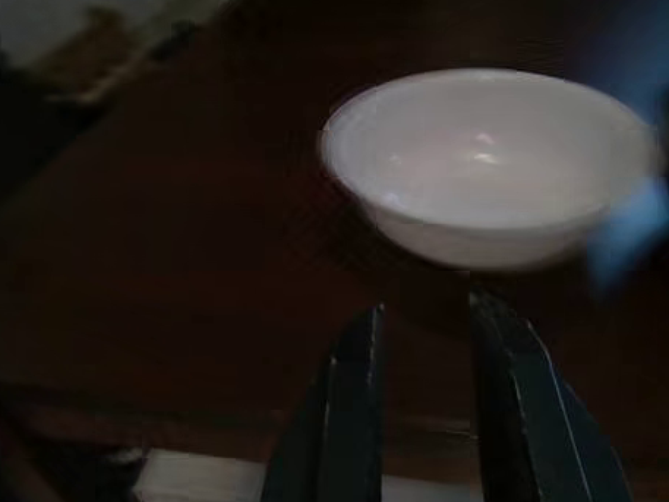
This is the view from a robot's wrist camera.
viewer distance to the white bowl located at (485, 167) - 303 millimeters
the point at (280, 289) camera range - 282 millimeters
